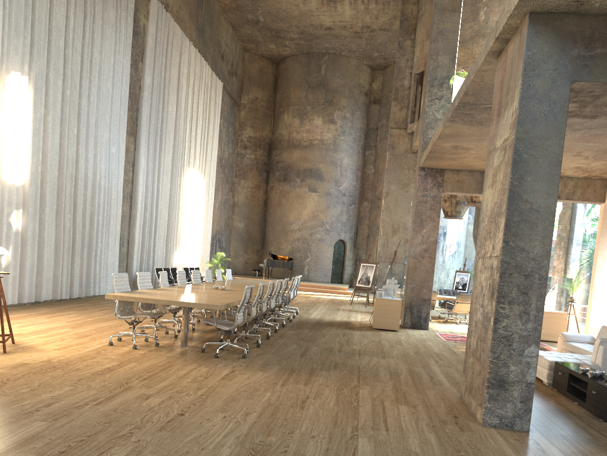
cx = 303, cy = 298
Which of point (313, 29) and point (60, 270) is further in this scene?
point (313, 29)

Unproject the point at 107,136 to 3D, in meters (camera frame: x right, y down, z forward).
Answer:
(-4.96, -4.09, 13.18)

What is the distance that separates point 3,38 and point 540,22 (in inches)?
354

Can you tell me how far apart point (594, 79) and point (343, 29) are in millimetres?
20592

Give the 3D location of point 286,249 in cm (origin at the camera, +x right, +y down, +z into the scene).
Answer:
(-86, -249, 2654)

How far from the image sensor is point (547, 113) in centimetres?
477

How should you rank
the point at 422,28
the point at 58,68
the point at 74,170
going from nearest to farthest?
the point at 58,68 < the point at 74,170 < the point at 422,28

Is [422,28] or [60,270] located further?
[422,28]

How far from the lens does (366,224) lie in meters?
27.8

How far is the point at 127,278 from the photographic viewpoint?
304 inches

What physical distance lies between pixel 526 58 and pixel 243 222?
75.4ft

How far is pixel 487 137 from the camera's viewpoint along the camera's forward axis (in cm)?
917

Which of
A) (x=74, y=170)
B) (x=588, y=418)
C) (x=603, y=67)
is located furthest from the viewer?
(x=74, y=170)

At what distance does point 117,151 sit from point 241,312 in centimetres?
850

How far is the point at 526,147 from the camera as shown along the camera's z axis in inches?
189

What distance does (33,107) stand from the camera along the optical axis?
10189mm

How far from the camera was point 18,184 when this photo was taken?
10005 millimetres

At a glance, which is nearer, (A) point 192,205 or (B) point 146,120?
(B) point 146,120

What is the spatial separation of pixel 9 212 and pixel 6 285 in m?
1.37

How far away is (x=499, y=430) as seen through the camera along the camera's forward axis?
4.94m

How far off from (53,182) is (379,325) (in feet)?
25.4

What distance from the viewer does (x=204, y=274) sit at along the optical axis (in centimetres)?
2245

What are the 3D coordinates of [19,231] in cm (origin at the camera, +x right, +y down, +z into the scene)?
(-551, -129, 1011)
